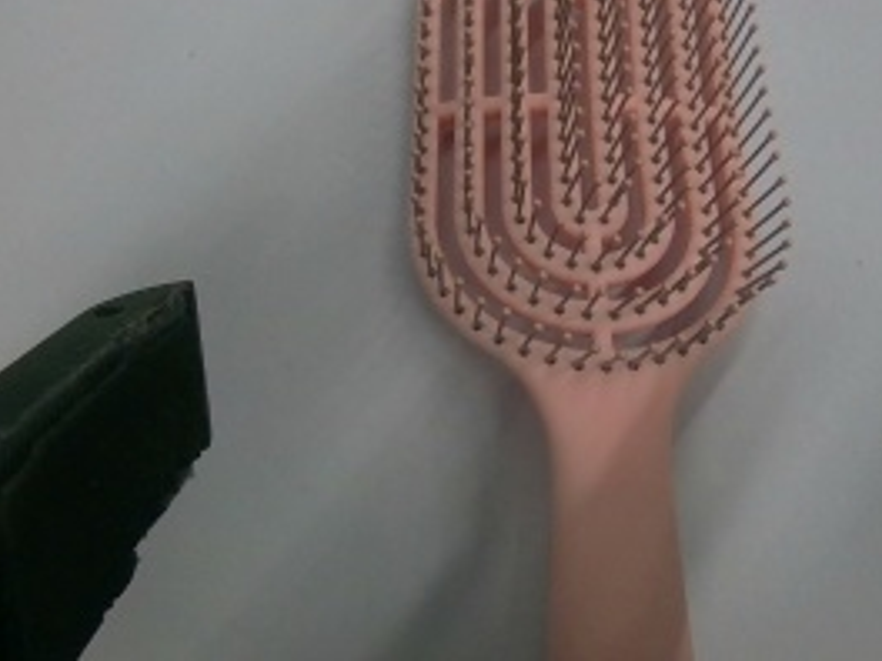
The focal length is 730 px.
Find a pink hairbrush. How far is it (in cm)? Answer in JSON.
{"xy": [603, 225], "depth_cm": 14.4}
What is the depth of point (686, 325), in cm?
14.0
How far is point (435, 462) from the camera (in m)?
0.14
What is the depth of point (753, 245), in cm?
14.9
